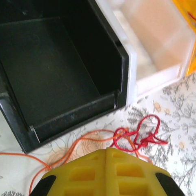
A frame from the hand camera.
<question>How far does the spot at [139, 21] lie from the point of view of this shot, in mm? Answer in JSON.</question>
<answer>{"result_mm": 270}</answer>
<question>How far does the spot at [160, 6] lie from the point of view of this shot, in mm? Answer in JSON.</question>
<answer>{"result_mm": 232}</answer>
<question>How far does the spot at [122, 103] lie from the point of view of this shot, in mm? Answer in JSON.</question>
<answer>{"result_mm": 187}</answer>
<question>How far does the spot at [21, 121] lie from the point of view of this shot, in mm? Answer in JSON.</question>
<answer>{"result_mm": 127}</answer>
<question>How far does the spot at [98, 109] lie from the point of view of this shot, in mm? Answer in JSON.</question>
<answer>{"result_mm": 174}</answer>
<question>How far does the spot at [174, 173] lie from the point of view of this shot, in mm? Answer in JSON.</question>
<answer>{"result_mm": 216}</answer>
